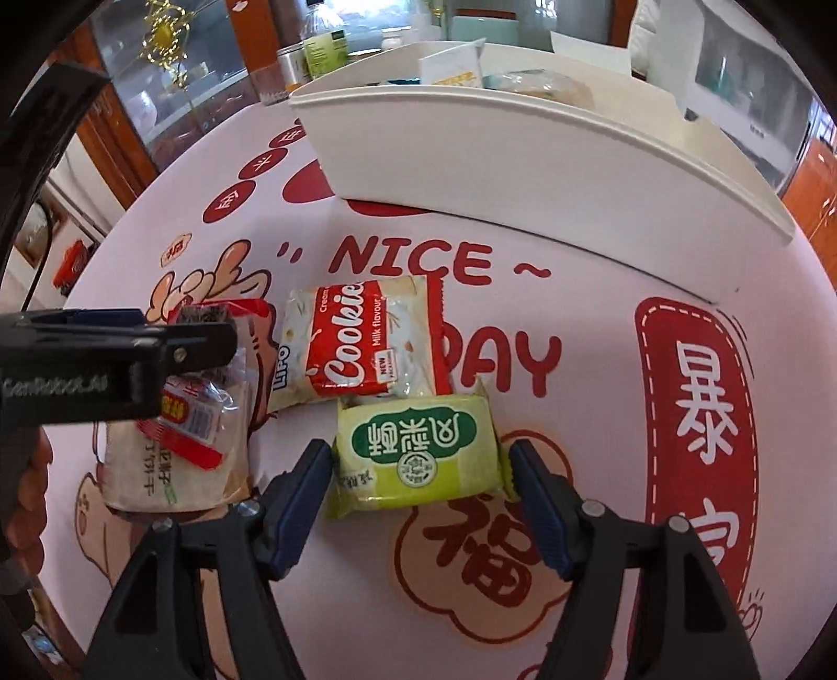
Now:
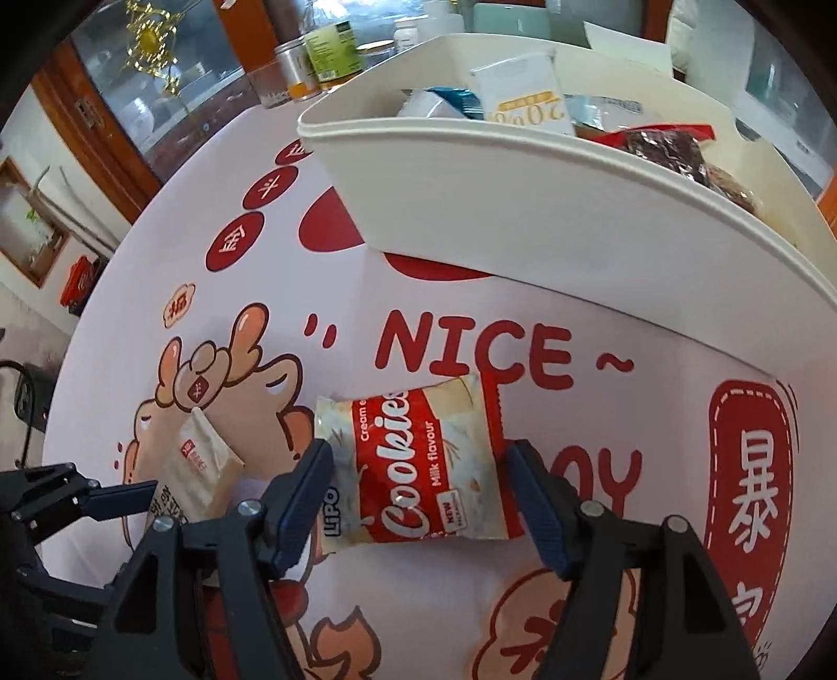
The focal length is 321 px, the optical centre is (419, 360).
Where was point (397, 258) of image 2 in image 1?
[356, 203]
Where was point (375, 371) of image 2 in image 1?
[328, 274]
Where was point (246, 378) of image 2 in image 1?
[225, 290]
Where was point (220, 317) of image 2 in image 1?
[209, 253]
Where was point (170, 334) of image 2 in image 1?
[165, 270]
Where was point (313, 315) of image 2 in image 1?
[285, 243]
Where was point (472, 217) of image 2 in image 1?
[407, 158]
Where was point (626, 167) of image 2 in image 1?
[504, 101]
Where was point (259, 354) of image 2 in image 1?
[238, 273]
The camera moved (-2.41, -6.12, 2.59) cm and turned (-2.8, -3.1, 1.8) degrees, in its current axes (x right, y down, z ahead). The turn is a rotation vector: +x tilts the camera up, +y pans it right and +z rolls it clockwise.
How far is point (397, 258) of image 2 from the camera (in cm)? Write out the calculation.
In image 1: (356, 203)
Lens distortion: too large to triangulate
Depth: about 17.5 cm
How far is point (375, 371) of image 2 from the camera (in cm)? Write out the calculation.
In image 1: (328, 274)
Lens distortion: small
With the camera's turn undone = (328, 274) rotated by (2.8, 3.1, -1.8) degrees = (342, 261)
Parallax in y = 261 - 371 = -110 px
Pixels from centre = 261 - 360 = -99 px
Depth = (focal length * move down - pixels from centre * move ahead) / parallax = (321 * (-6.12) - (-99) * 2.59) / (-110) = (-1964.52 - (-256.41)) / (-110) = -1708.11 / (-110) = 15.5 cm
